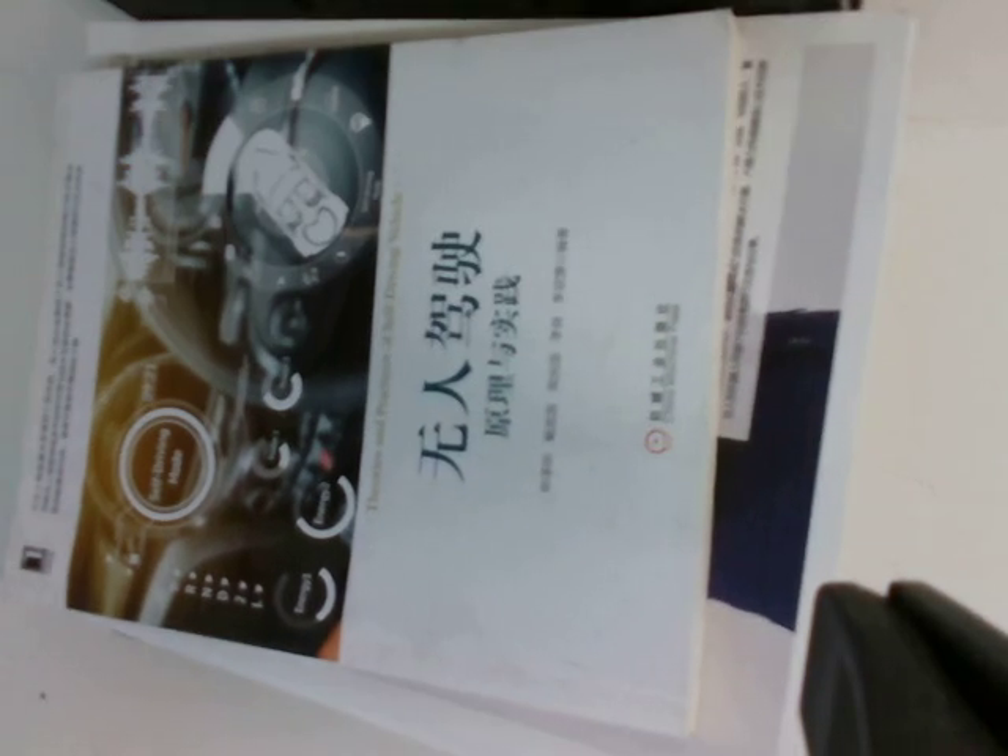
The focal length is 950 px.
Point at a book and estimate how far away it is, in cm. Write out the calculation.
Position in the image: (380, 355)
Opposite edges: (349, 667), (400, 44)
Apparent size = sqrt((400 - 349)^2 + (667 - 44)^2) = 625 px
Real size ≈ 19.9 cm
Distance = focal length * real size / apparent size = 950 * 19.9 / 625 = 30.2 cm
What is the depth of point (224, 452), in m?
0.318
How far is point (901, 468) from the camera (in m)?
0.286
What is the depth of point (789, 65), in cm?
26.4
